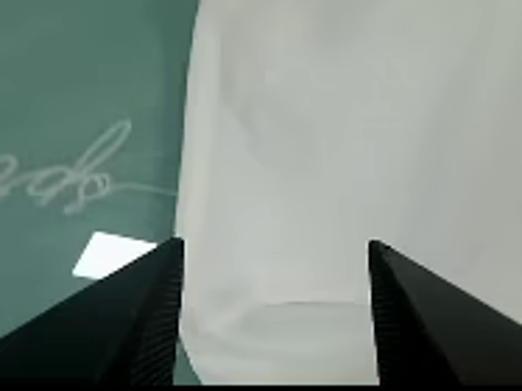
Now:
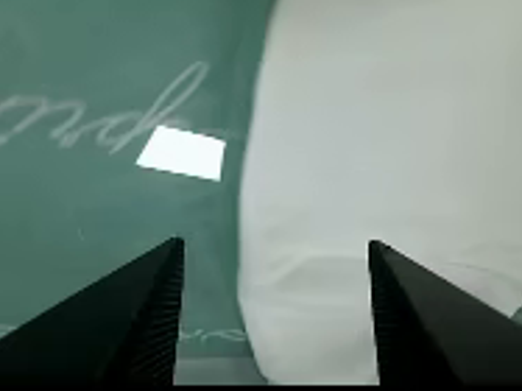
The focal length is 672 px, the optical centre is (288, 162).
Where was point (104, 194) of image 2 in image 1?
[37, 258]
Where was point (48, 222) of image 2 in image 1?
out of view
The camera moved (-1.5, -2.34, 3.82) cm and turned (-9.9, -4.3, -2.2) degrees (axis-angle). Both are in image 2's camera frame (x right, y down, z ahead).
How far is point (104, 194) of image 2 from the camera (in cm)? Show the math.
In image 1: (37, 258)
Lens distortion: small
Corrected for the turn = (37, 258) rotated by (9.9, 4.3, 2.2) degrees = (94, 132)
Parallax in y = 132 - 194 = -62 px
Pixels from centre = 132 - 162 = -30 px
Depth = (focal length * move down - pixels from centre * move ahead) / parallax = (672 * (-2.34) - (-30) * 3.82) / (-62) = (-1572.48 - (-114.6)) / (-62) = -1457.88 / (-62) = 23.5 cm
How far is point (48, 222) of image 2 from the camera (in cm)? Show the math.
In image 1: out of view, so can't triangulate
Depth by eye: about 23.7 cm
